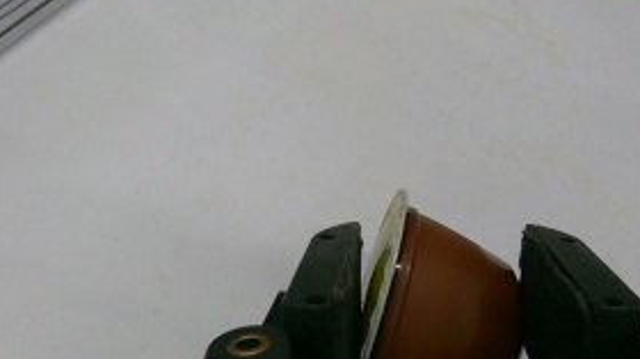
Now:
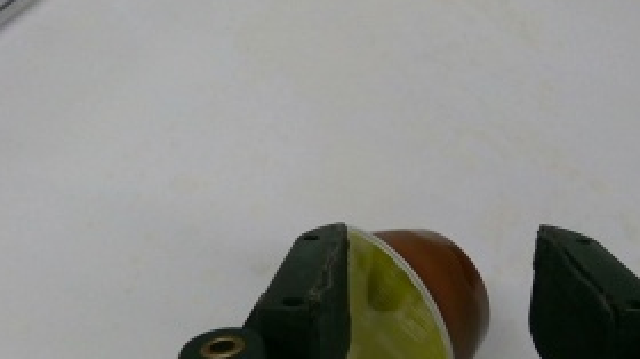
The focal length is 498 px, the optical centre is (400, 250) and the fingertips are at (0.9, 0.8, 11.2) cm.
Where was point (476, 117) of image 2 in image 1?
[505, 137]
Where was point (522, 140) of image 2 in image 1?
[551, 162]
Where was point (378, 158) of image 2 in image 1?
[406, 177]
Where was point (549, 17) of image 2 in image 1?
[576, 37]
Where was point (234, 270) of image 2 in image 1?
[259, 287]
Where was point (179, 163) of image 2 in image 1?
[206, 177]
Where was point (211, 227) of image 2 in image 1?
[237, 243]
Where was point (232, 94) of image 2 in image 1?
[259, 108]
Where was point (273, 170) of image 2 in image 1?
[300, 186]
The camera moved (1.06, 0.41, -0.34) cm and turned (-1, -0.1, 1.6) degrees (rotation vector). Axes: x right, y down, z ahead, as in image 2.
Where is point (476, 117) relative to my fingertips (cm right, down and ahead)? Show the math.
In image 1: (505, 137)
Lens distortion: small
Without the rotation = (505, 137) rotated by (1, 0.1, -1.6) degrees = (503, 125)
Disparity in x = 503 - 476 = 27 px
Pixels from centre = 503 - 400 = 103 px
Depth = (focal length × move right - pixels from centre × move ahead) / disparity = (498 × 1.06 - 103 × (-0.34)) / 27 = (527.88 - (-35.02)) / 27 = 562.9 / 27 = 20.8 cm
Right of the camera = (x - centre x) × depth / focal length = (476 - 400) × 20.8 / 498 = 3.2 cm
Down from the camera = (y - centre y) × depth / focal length = (117 - 250) × 20.8 / 498 = -5.6 cm
Offset = (right, down, depth) - fingertips = (3.2, -5.6, 20.8) - (0.9, 0.8, 11.2) = (2.3, -6.4, 9.6) cm
If I closed now, would that point be between the fingertips? no
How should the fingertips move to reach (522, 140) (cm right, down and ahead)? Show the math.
In image 1: (551, 162)
Lens distortion: small
Without the rotation = (551, 162) rotated by (1, 0.1, -1.6) degrees = (550, 149)
Disparity in x = 550 - 522 = 28 px
Pixels from centre = 550 - 400 = 150 px
Depth = (focal length × move right - pixels from centre × move ahead) / disparity = (498 × 1.06 - 150 × (-0.34)) / 28 = (527.88 - (-51)) / 28 = 578.88 / 28 = 20.7 cm
Right of the camera = (x - centre x) × depth / focal length = (522 - 400) × 20.7 / 498 = 5.1 cm
Down from the camera = (y - centre y) × depth / focal length = (140 - 250) × 20.7 / 498 = -4.6 cm
Offset = (right, down, depth) - fingertips = (5.1, -4.6, 20.7) - (0.9, 0.8, 11.2) = (4.2, -5.4, 9.5) cm
If I closed now, would that point be between the fingertips? no
